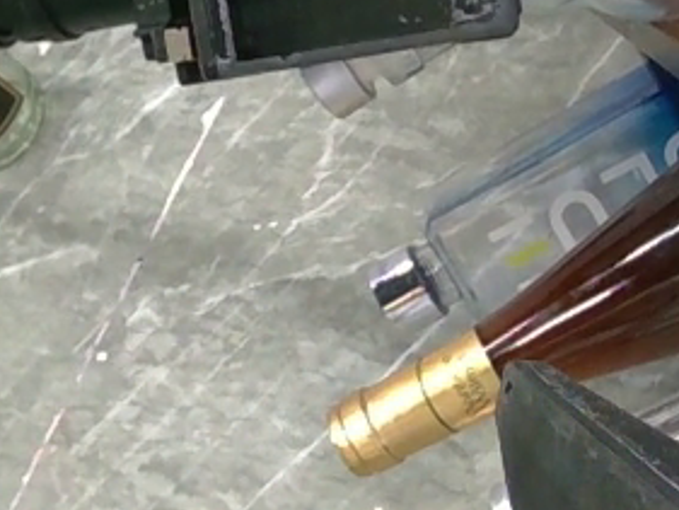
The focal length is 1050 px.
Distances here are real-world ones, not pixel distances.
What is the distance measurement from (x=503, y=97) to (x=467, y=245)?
159mm

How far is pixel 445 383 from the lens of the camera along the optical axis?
13.90 inches

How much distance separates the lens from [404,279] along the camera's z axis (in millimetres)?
452

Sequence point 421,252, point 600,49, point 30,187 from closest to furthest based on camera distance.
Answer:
point 421,252 → point 600,49 → point 30,187

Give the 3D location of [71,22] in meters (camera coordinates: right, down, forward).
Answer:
(-0.081, -0.070, 0.310)

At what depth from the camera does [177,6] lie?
0.286 metres

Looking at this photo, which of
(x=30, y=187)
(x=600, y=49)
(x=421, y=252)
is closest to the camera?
(x=421, y=252)

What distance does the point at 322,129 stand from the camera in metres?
0.610

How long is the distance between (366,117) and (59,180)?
224mm

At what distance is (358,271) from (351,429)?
20.4cm

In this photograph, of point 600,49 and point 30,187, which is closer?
point 600,49

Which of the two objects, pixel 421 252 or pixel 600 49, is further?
pixel 600 49

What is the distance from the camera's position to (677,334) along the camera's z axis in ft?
1.102

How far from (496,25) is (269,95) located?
0.354 metres

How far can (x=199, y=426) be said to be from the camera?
22.40 inches

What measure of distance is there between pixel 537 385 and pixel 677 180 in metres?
0.225

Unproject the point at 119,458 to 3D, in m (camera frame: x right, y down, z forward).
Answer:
(-0.125, 0.115, 0.584)

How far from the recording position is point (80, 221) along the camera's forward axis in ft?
2.187

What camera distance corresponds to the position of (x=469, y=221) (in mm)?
429

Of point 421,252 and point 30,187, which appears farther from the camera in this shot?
point 30,187

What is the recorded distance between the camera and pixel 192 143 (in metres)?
0.649

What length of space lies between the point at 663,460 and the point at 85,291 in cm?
57.1

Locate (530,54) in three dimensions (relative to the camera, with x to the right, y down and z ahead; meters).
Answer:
(0.099, -0.106, 0.568)
